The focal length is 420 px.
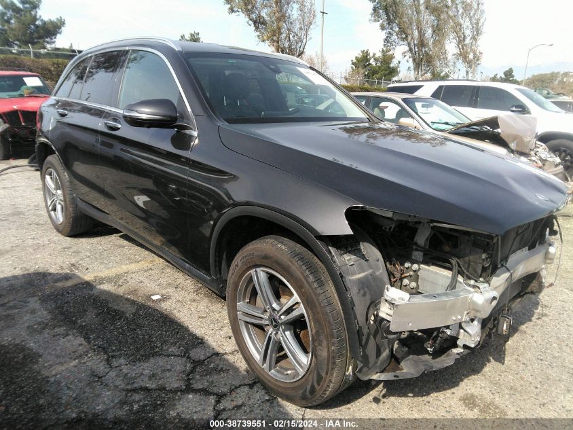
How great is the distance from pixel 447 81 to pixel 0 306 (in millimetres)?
9704

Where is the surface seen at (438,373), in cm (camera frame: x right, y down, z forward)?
(92, 97, 253)

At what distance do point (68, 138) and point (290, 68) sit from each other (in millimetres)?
2196

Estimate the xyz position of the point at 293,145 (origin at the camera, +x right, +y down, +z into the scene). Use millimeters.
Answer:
(38, -371, 2209)

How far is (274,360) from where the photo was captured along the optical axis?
2.28 meters

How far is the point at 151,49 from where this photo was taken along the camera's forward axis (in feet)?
10.2

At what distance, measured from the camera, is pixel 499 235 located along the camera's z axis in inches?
66.4

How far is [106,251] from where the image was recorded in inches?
167

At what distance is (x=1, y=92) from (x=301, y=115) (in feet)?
29.7

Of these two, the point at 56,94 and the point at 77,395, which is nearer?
the point at 77,395

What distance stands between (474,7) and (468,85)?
31808 mm

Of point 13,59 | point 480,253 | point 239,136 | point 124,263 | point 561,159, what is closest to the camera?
point 480,253

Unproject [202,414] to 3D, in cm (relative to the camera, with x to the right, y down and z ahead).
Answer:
(-43, 103, 215)

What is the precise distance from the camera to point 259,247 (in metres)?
2.16

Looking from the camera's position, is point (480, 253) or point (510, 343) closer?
point (480, 253)

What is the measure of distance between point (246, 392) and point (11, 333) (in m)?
1.70

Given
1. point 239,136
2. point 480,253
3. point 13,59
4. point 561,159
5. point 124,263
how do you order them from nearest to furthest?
point 480,253 → point 239,136 → point 124,263 → point 561,159 → point 13,59

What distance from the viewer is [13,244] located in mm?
4350

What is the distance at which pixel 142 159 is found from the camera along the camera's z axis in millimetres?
2884

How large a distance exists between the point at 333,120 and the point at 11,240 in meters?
3.68

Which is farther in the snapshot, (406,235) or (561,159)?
(561,159)

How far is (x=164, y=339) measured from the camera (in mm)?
2774

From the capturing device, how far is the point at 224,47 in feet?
10.9
